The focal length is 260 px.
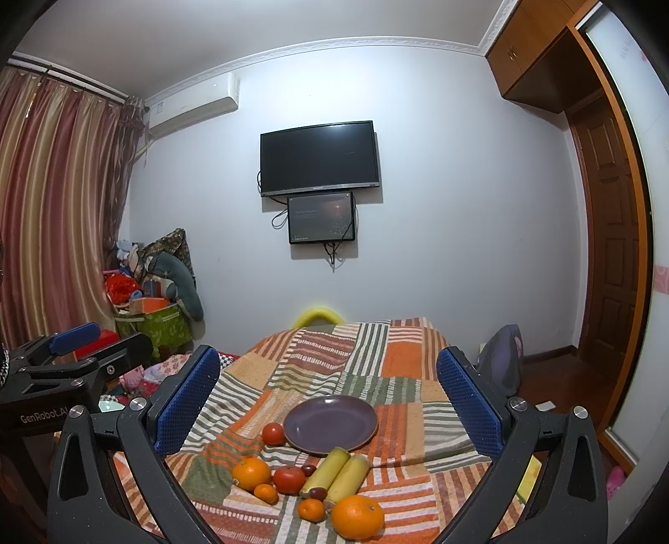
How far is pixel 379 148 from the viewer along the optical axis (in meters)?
1.438

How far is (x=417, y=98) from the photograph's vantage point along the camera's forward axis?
53.14 inches

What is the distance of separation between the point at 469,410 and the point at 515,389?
166.9 cm

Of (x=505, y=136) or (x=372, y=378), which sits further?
(x=505, y=136)

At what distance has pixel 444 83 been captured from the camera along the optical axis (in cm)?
130.0

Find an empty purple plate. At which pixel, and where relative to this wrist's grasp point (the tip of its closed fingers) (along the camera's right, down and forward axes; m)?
(330, 424), offset (0.007, 0.267, 0.345)

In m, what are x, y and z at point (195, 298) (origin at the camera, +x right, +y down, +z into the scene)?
(-0.907, 0.147, 1.622)

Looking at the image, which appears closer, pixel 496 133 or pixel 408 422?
pixel 408 422

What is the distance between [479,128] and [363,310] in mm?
1480

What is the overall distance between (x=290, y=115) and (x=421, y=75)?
0.983m

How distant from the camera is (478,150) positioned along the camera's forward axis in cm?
134.1

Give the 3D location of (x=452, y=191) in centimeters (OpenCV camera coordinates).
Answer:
(78.1, -53.2, 140.8)

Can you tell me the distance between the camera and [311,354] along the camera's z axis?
75.2 centimetres

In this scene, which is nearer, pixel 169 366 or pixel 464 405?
pixel 464 405

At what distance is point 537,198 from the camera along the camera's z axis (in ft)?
4.296

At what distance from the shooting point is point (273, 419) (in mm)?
484

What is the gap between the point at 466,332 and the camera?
1.499 m

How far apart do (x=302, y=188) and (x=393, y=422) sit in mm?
1329
